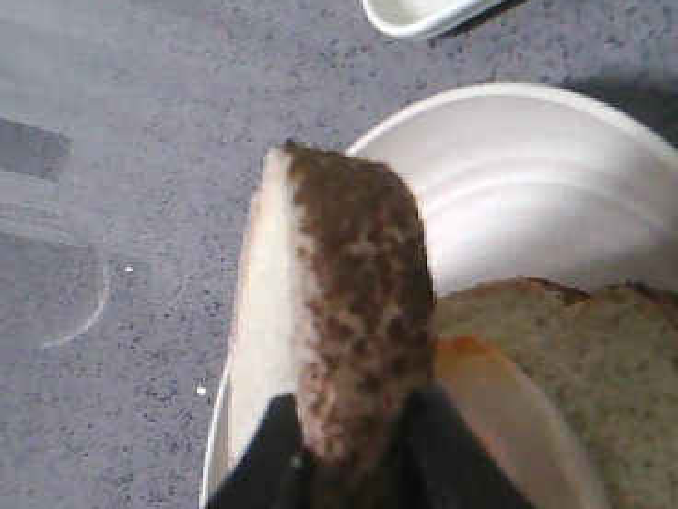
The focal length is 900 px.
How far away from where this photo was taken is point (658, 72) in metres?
0.21

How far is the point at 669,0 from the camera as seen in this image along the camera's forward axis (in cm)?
20.7

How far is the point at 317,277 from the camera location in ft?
0.36

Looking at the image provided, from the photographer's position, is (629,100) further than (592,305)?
Yes

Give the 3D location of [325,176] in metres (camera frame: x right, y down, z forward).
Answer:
(-0.002, -0.010, 0.120)

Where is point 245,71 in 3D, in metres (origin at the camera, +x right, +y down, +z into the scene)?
(-0.039, -0.077, 0.378)

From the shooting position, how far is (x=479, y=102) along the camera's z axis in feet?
0.70

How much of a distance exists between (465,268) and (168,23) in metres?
0.28

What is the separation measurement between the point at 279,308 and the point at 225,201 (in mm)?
256

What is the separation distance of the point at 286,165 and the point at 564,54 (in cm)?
13.2

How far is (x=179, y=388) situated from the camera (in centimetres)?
37.2

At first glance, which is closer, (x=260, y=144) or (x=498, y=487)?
(x=498, y=487)

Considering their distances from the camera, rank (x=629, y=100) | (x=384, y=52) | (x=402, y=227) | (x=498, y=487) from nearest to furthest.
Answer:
(x=498, y=487)
(x=402, y=227)
(x=629, y=100)
(x=384, y=52)

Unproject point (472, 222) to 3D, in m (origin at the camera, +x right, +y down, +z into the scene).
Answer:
(0.035, -0.008, 0.236)

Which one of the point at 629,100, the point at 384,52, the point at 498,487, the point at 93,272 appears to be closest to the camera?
the point at 498,487

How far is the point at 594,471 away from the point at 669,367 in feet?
0.08

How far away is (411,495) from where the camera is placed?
0.10m

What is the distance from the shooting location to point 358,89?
12.06 inches

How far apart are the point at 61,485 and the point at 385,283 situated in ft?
1.29

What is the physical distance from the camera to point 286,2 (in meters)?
0.36

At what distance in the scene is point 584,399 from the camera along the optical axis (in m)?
0.18

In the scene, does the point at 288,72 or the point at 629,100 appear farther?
the point at 288,72
